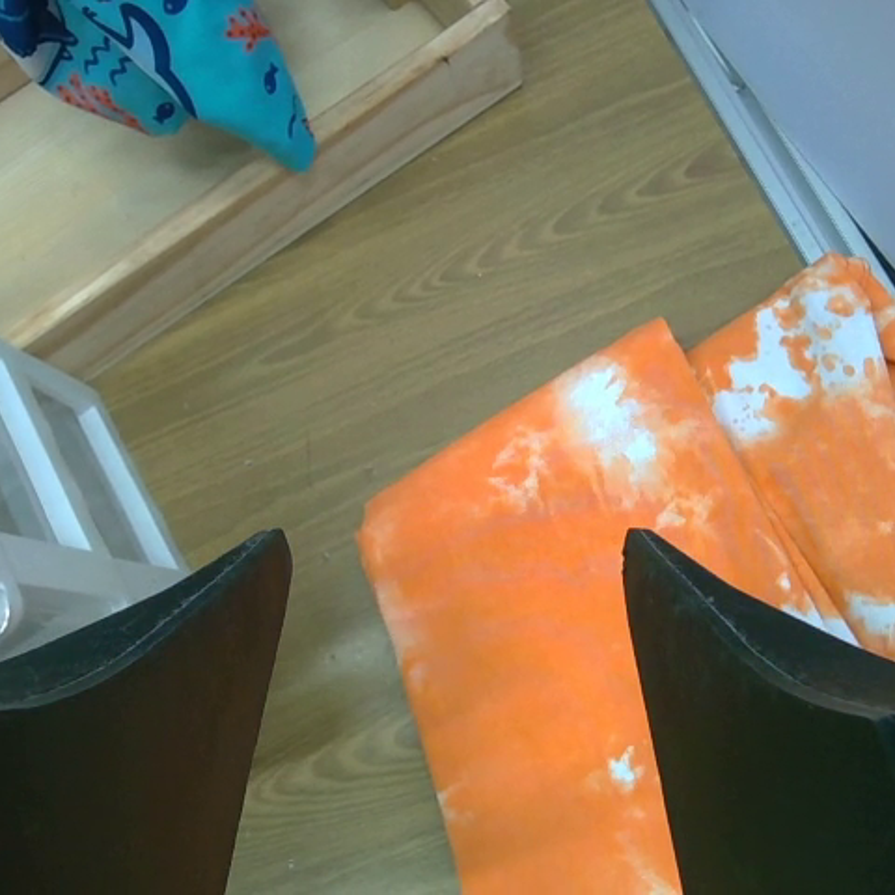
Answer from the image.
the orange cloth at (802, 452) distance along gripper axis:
0.113 m
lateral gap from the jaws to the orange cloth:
right by 0.140 m
